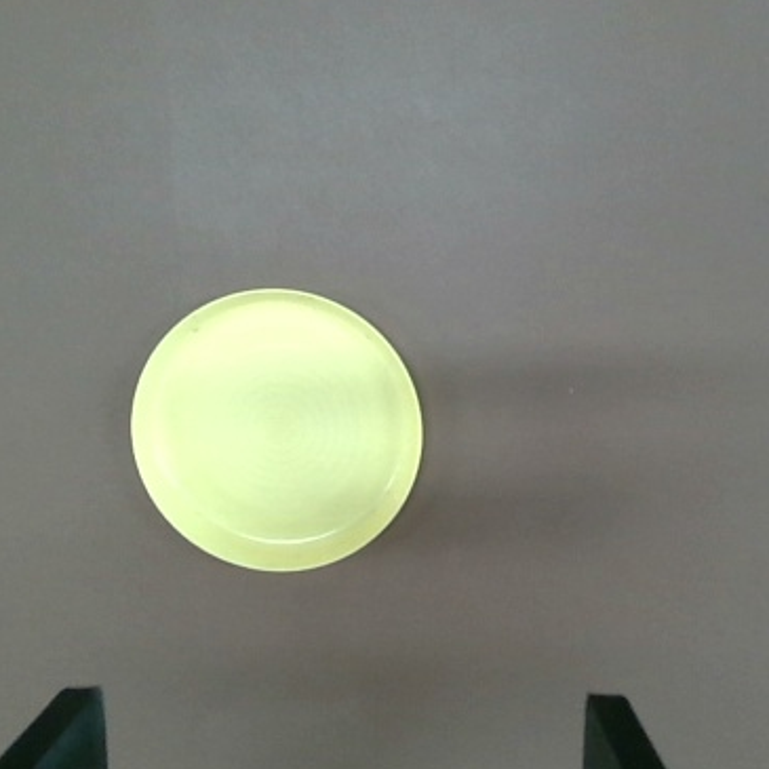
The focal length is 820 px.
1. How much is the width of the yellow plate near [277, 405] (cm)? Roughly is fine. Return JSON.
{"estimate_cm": 19}
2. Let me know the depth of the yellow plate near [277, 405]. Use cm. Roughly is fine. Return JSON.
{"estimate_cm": 53}
